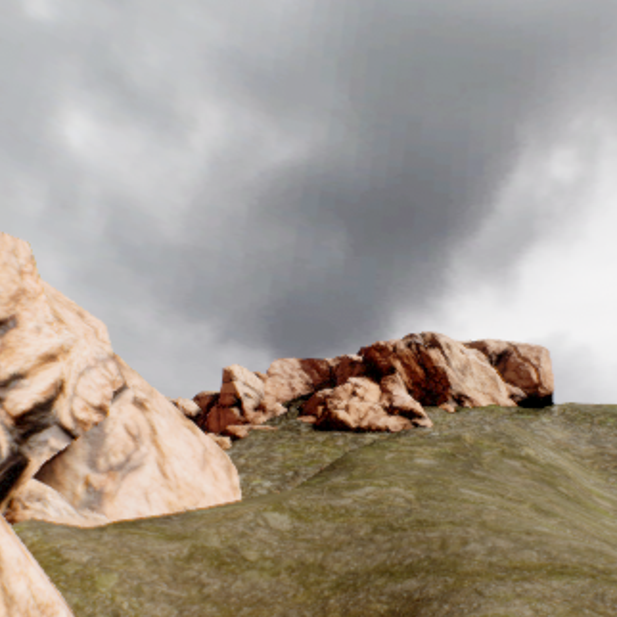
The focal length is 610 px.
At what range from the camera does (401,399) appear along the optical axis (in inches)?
2627

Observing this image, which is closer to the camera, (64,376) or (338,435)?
(64,376)

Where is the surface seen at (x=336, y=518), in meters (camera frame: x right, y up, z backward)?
(0.77, -5.64, -15.64)

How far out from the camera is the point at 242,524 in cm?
1501

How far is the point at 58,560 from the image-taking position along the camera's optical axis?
1201 centimetres

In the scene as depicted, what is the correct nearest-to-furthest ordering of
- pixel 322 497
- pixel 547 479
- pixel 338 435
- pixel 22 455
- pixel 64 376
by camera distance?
pixel 22 455, pixel 64 376, pixel 322 497, pixel 547 479, pixel 338 435

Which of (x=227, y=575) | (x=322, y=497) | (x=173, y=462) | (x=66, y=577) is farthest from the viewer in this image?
(x=173, y=462)

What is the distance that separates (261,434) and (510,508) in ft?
162

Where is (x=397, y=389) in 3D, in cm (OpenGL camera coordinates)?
(1055, -991, -6973)

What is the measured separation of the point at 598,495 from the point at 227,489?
1679cm

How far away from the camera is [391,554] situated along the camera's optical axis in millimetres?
12455

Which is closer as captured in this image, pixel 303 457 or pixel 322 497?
pixel 322 497

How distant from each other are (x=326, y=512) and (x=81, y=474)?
700 cm

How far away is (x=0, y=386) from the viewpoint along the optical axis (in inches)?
557

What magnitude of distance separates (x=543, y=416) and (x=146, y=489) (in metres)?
55.6

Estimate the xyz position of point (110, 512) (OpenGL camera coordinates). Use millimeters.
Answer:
(-5624, -6018, -17787)

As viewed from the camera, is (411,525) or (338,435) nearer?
(411,525)

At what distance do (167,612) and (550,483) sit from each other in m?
19.3

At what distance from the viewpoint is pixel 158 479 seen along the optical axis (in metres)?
20.2

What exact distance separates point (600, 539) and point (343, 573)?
29.1 ft

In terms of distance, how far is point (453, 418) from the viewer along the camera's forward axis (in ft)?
210

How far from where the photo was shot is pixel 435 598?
371 inches

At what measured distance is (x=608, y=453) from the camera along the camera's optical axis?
46.5 m
